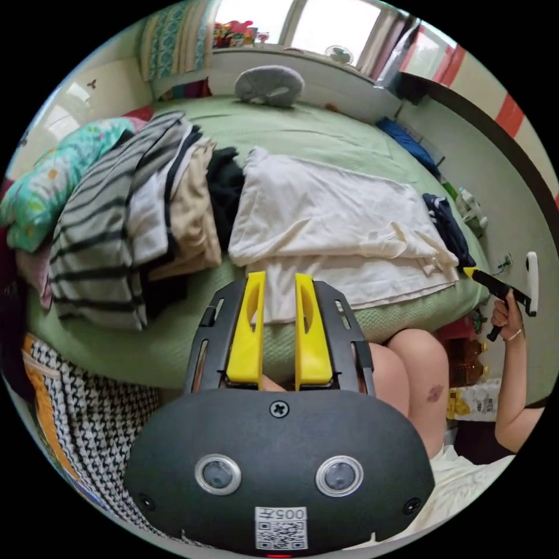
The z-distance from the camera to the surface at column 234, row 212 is 21.7 cm.
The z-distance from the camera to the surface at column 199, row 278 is 20.6 cm.
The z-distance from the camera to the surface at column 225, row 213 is 21.1 cm.
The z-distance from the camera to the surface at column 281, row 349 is 19.9 cm.
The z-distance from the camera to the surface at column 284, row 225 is 23.7 cm.
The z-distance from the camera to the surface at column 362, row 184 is 34.3 cm.
